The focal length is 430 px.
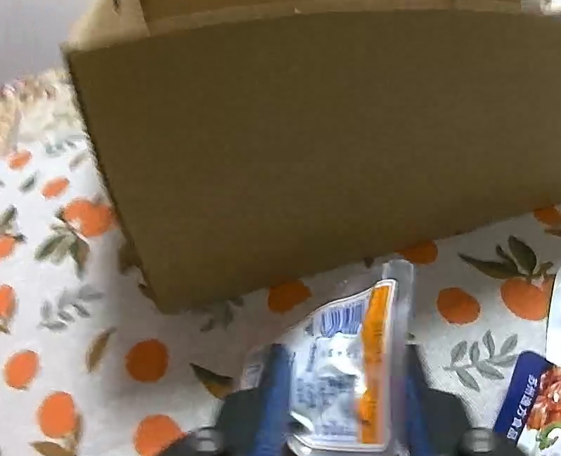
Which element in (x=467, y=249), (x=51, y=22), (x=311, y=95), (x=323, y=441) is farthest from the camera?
(x=51, y=22)

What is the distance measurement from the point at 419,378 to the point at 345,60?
9.2 cm

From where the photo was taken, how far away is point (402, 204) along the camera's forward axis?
0.582 feet

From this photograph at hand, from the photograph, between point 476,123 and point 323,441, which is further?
point 476,123

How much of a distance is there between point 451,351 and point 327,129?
100mm

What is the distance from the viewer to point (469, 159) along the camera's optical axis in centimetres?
16.9

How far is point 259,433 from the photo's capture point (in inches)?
3.18

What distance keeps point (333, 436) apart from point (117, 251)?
0.503ft

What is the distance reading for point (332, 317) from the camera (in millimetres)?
128

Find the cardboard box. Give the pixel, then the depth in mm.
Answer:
[361, 118], 139 mm

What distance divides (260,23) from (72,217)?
0.592 feet

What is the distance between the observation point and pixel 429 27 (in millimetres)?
119

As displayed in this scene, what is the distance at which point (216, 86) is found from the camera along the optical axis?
4.63 inches

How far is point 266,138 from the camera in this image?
13.5 cm

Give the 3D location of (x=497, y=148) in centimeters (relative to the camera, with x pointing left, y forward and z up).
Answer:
(-9.3, 16.9, 3.6)

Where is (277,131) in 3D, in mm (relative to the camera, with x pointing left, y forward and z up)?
(1, 134, 30)

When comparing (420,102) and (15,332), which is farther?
(15,332)

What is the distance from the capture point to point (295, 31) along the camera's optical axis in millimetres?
111
